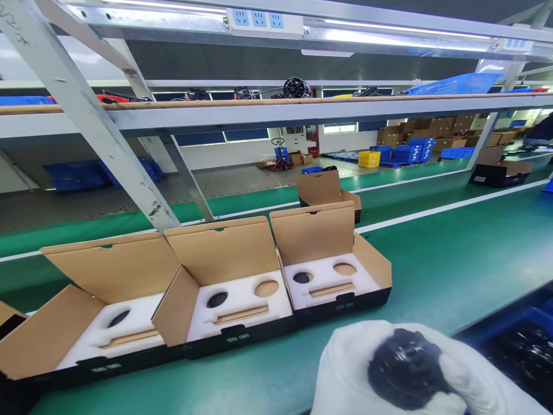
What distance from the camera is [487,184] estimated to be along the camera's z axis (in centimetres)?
107.7

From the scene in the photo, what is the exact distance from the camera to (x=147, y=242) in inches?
16.04

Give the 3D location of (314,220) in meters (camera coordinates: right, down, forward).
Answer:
(0.094, 0.041, 0.432)

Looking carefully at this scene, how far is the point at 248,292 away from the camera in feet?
1.481

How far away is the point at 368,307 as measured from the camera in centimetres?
37.4

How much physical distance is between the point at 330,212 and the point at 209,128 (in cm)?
61.4

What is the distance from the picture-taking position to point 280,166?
527.7 cm

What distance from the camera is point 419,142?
14.181ft

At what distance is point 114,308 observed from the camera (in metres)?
0.473

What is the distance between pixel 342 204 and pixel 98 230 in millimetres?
1331

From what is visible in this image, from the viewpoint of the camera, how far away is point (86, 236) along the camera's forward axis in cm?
106.6

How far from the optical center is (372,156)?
15.316 feet

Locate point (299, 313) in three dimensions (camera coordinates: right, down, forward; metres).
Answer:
(0.046, 0.274, 0.347)

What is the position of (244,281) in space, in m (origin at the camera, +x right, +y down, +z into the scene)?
(-0.080, 0.252, 0.476)
